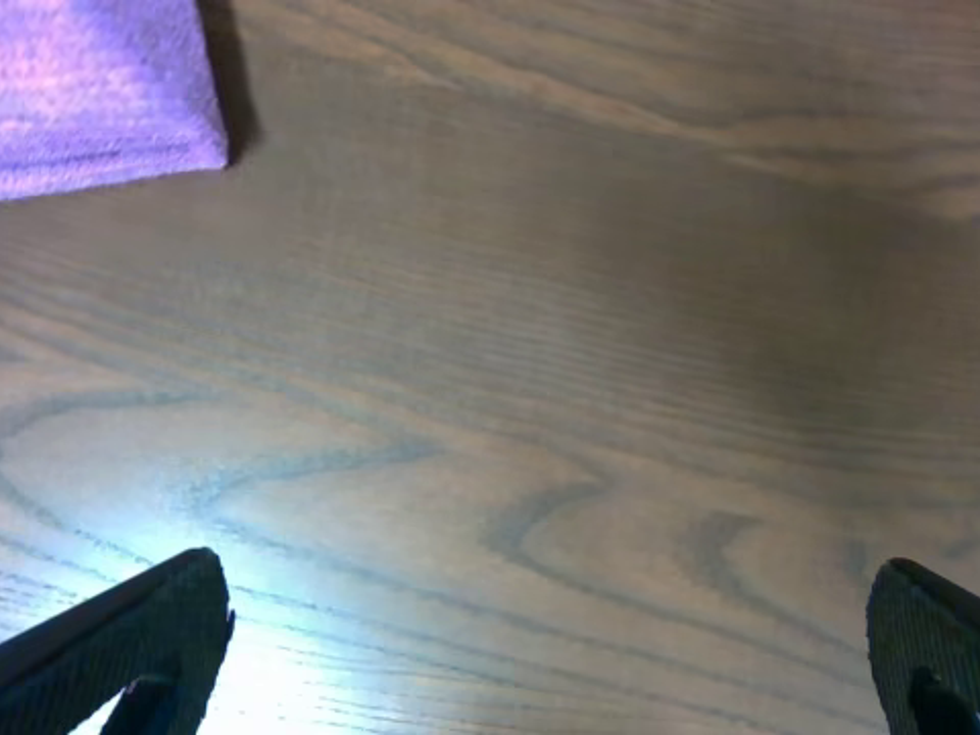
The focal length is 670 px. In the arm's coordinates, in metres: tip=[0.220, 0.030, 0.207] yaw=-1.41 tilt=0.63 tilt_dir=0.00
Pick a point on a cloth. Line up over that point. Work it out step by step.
Cloth: pixel (54, 92)
Spot straight below the gripper: (488, 528)
Offset right in the picture: about -0.193 m
Offset up in the picture: about 0.183 m
Picture right, in the arm's axes = (cos(yaw), sin(yaw)) = (cos(-1.41), sin(-1.41)) = (0.160, -0.987)
Picture up, in the arm's axes = (-sin(yaw), cos(yaw)) = (0.987, 0.160)
Move = offset right * picture right + offset up * picture up = -0.193 * (0.160, -0.987) + 0.183 * (0.987, 0.160) = (0.150, 0.220) m
Goal = tip + move = (0.220, 0.030) + (0.150, 0.220) = (0.370, 0.250) m
Distance to move = sqrt(0.150^2 + 0.220^2) = 0.266 m
Lined up before moving (within 0.02 m)? 0.266 >= 0.02, so no
